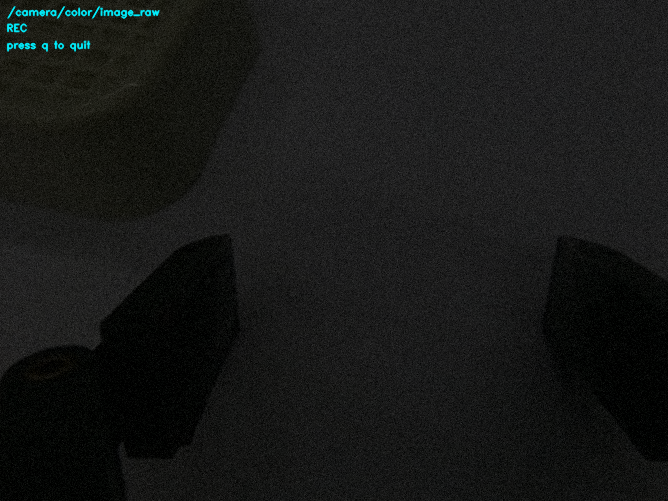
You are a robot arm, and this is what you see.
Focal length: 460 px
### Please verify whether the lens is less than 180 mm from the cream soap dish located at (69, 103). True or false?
True.

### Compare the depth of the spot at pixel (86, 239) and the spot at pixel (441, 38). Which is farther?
The spot at pixel (441, 38).

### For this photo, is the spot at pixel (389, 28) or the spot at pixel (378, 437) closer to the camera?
The spot at pixel (378, 437).

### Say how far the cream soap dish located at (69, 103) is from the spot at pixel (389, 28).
103 mm.

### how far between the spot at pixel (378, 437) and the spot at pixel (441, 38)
126 mm.

